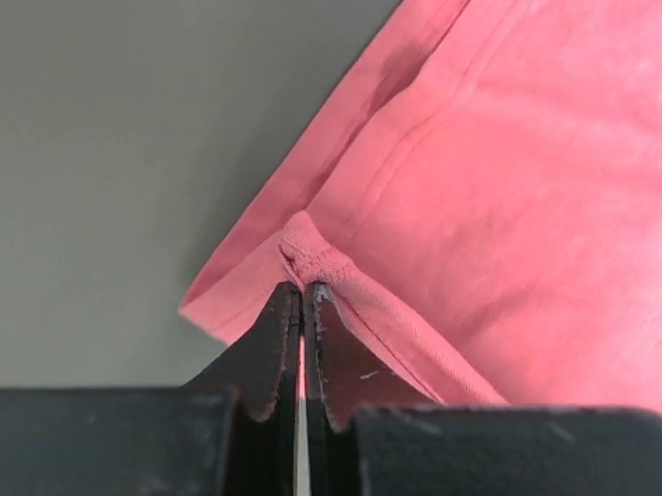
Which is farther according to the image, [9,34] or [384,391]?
[9,34]

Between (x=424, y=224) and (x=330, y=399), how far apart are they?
0.148m

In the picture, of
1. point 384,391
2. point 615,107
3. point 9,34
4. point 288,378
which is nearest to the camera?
point 384,391

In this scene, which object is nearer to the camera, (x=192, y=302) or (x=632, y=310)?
(x=192, y=302)

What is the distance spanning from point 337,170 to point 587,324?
0.120m

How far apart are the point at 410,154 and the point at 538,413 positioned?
7.16 inches

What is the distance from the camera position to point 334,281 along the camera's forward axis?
0.515 feet

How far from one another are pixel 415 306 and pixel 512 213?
0.054m

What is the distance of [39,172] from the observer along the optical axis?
0.199m

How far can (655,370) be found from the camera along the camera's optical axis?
234 millimetres

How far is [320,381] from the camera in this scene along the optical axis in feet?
0.271

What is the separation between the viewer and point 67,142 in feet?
0.654

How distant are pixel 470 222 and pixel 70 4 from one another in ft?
0.572

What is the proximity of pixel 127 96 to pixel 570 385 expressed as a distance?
210mm

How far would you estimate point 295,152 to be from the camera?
0.206m

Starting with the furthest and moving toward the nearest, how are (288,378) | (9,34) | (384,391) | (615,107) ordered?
(615,107)
(9,34)
(288,378)
(384,391)

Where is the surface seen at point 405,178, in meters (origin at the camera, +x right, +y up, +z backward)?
(0.028, 0.027, -0.211)

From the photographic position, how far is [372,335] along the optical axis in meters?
0.166

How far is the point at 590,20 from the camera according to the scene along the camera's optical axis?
0.215 meters

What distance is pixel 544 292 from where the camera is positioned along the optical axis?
22.3 centimetres

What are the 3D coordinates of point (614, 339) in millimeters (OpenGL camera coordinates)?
(115, -37, -229)

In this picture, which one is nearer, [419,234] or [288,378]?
[288,378]

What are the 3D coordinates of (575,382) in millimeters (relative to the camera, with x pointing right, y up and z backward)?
(99, -55, -228)
